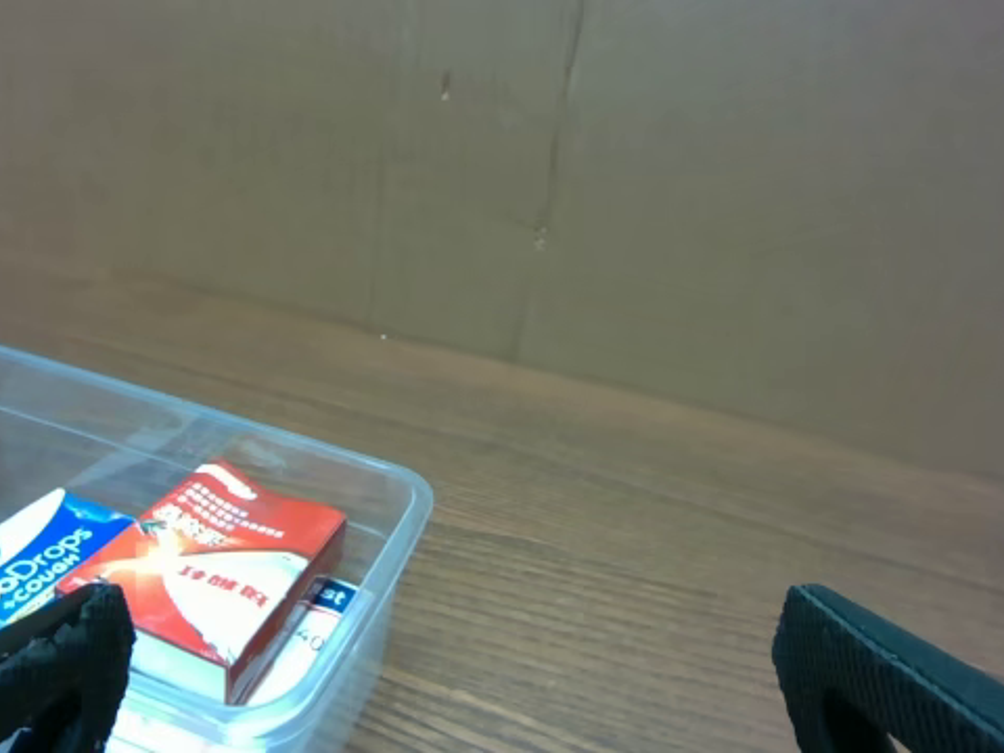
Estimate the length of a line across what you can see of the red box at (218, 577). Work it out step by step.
Actual span ≈ 7.3 cm
Edge pixels: (139, 522), (294, 629)
Span in the image = √((294 - 139)² + (629 - 522)²) = 188 px
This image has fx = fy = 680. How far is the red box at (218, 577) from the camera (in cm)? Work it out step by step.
Depth = focal length × actual span / span in the image = 680 × 7.3 / 188 = 26.4 cm
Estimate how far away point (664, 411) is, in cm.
59.5
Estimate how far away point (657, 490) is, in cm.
47.8
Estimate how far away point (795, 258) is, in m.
0.545
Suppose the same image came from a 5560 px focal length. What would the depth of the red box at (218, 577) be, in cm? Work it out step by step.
Depth = focal length × actual span / span in the image = 5560 × 7.3 / 188 = 215.9 cm
